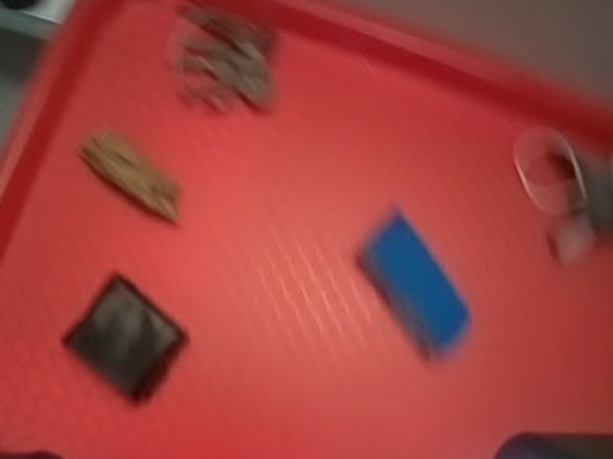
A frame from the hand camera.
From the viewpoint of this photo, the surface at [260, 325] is 27.0 centimeters away.
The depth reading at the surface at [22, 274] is 26.4 centimeters.
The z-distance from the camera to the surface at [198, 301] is 26.9 centimeters.
